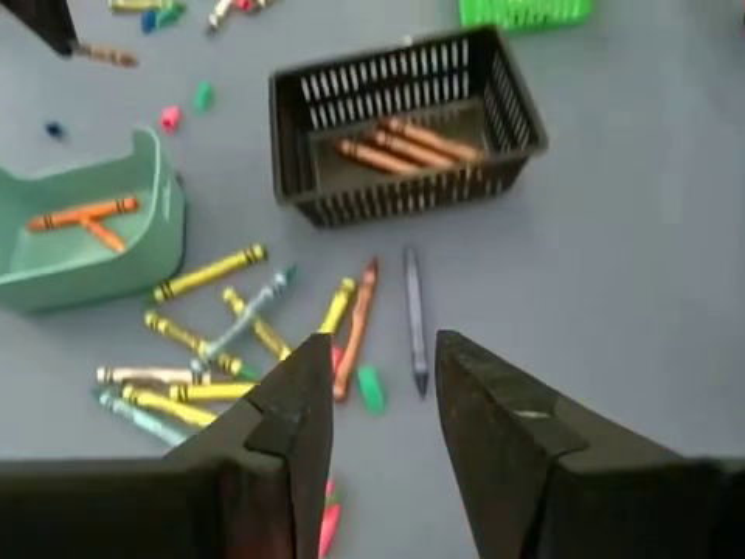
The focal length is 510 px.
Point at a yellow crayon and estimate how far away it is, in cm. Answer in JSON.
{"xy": [250, 255], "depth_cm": 33.4}
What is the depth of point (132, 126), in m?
0.427
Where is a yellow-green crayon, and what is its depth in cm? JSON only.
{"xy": [137, 396], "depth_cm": 30.3}
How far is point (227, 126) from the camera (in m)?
0.405
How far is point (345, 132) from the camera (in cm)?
37.1
